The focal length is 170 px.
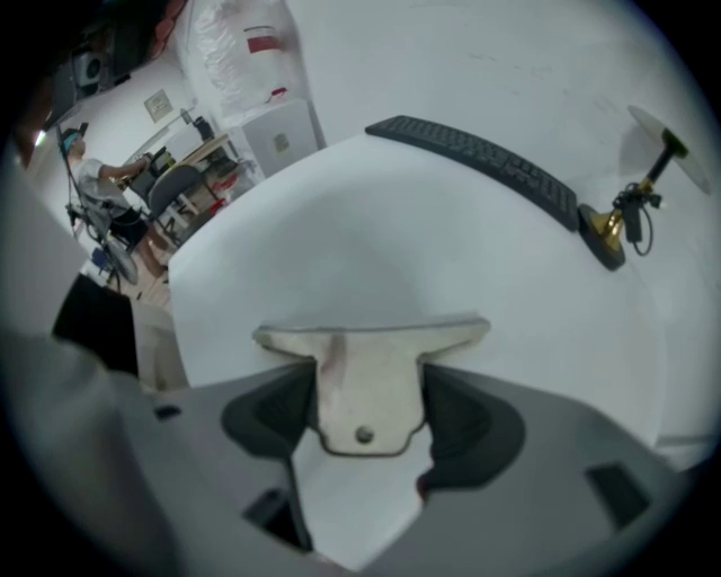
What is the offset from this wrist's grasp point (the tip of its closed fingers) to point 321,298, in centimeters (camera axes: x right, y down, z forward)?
(-2.9, -4.2, 3.6)

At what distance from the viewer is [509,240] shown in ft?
0.513

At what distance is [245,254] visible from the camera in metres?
0.173

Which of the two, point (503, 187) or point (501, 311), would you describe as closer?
point (501, 311)

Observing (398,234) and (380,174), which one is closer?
(398,234)

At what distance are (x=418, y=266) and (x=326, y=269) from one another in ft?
0.279

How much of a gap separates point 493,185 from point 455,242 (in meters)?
0.163

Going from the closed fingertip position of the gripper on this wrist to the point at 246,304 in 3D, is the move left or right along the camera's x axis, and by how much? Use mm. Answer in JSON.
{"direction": "left", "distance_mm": 107}

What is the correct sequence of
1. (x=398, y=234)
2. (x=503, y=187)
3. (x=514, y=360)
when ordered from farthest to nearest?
(x=503, y=187), (x=398, y=234), (x=514, y=360)

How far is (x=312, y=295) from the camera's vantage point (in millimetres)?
144

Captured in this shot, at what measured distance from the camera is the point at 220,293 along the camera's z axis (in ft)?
0.500

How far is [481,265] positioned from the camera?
0.145 m

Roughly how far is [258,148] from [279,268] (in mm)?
657

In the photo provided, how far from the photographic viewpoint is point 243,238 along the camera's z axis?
0.186m

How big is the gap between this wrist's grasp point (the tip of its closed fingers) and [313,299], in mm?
65

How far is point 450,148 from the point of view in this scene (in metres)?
0.227

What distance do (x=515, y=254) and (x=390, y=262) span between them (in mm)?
143

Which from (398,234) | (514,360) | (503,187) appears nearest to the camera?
(514,360)

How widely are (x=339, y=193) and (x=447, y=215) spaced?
5.46 inches

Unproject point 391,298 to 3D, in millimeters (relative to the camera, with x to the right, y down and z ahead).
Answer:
(23, 10, 138)

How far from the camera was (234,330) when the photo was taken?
0.133 m

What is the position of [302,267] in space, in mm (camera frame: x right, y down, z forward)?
(-59, -17, 157)

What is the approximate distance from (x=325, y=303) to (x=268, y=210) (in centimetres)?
16.9

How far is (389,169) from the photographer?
22.8cm

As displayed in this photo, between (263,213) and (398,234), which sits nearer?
(398,234)

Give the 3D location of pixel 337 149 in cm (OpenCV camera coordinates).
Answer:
(-5.2, -26.8, 27.9)

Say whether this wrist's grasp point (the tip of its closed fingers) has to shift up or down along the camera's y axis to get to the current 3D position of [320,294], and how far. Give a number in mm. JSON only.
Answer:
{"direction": "up", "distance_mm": 45}
